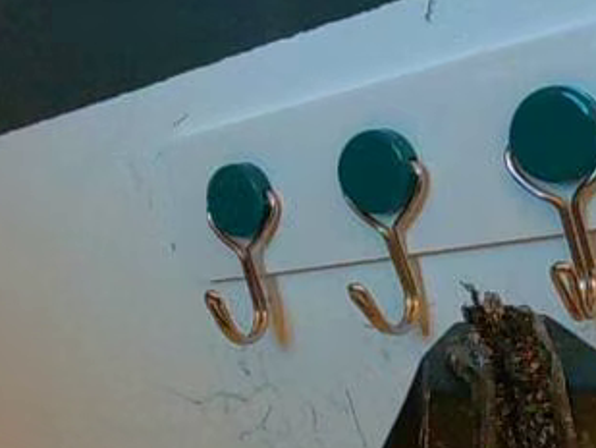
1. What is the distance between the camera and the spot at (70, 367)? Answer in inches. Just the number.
10.5
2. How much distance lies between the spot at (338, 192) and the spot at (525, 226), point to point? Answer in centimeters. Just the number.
4.6
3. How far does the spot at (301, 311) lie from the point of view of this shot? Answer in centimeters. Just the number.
19.7
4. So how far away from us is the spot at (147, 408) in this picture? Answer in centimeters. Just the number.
24.5
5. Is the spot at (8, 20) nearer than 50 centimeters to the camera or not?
yes
